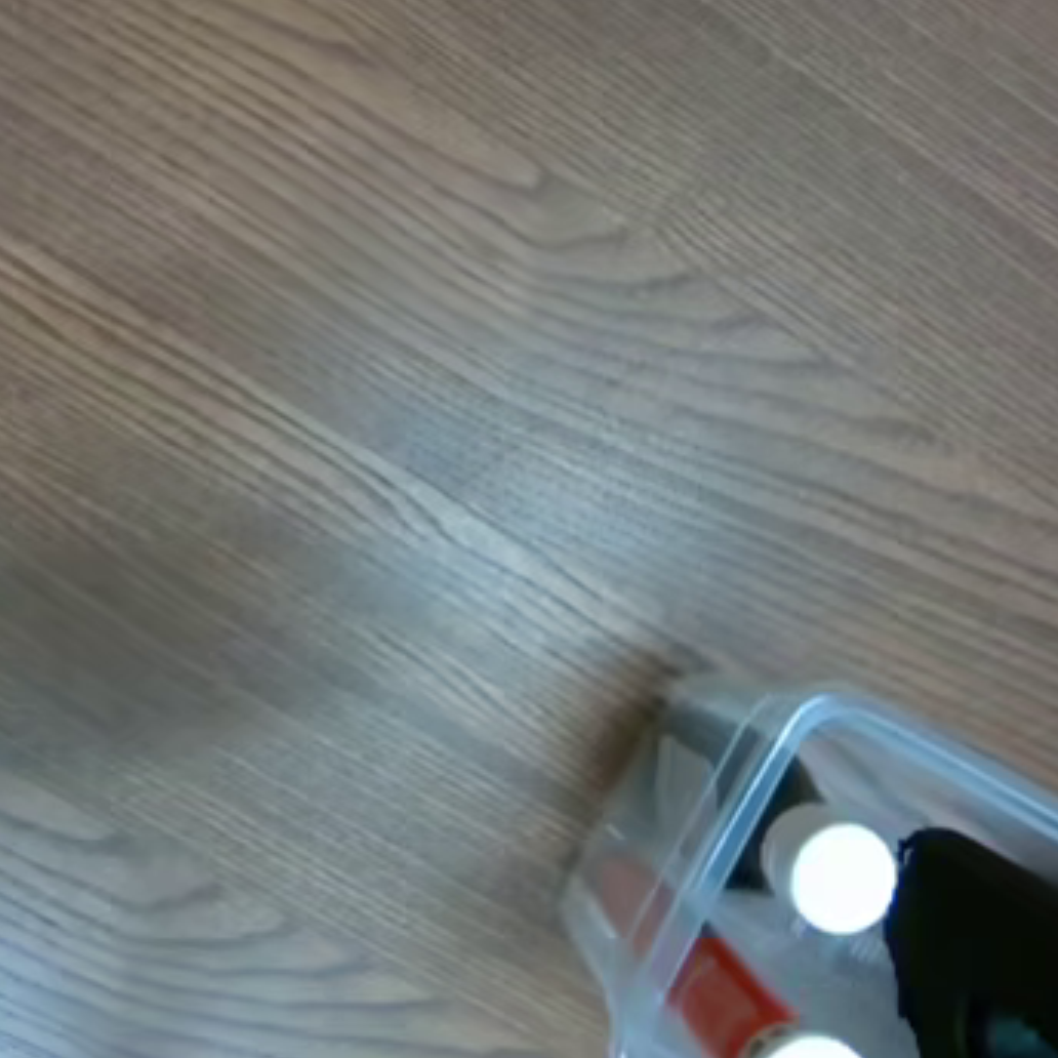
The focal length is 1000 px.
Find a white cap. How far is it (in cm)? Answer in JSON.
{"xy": [825, 856], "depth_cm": 26.3}
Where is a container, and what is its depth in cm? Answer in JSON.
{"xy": [730, 979], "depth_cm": 27.7}
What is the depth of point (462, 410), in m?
0.36
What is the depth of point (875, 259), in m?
0.39
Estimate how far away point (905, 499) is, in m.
0.39
